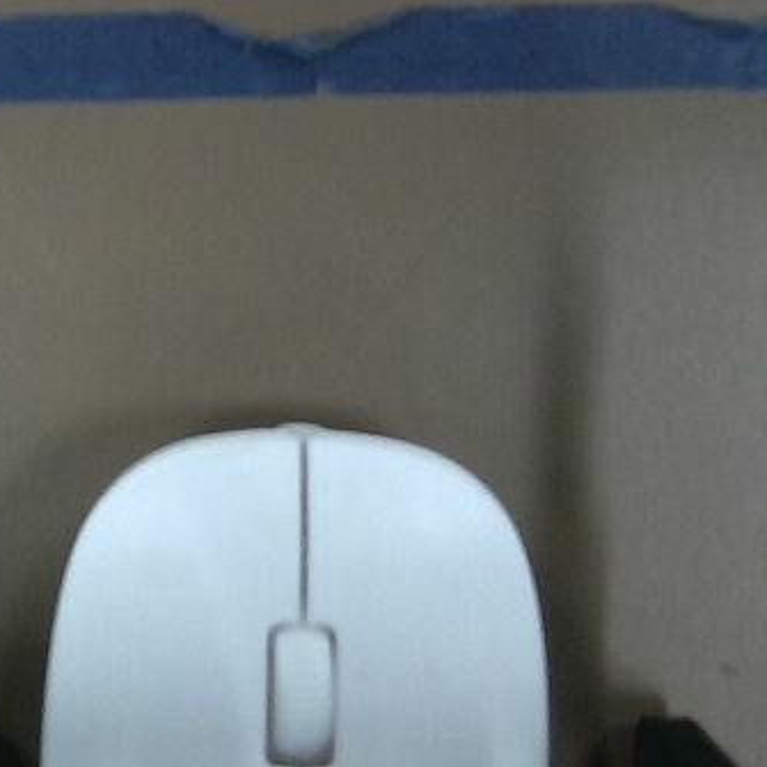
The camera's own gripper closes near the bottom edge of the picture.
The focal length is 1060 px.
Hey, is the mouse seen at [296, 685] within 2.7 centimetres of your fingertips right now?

No

